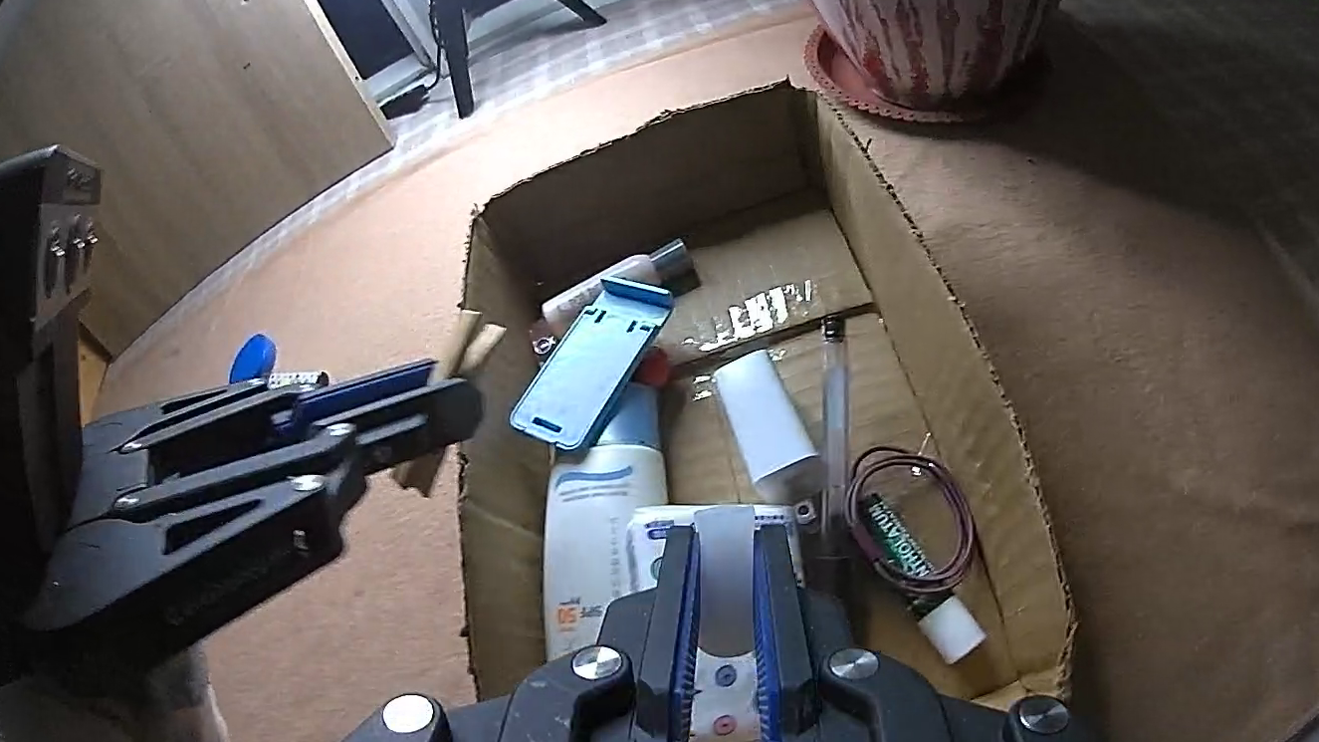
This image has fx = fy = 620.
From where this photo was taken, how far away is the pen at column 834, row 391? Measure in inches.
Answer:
9.2 inches
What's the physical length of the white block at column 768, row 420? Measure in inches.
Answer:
2.2 inches
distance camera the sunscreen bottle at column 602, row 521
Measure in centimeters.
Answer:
20.6 centimeters
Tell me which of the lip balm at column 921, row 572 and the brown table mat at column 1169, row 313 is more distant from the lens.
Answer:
the brown table mat
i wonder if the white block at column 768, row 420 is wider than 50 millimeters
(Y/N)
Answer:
N
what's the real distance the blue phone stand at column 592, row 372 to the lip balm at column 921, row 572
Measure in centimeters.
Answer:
14.2 centimeters
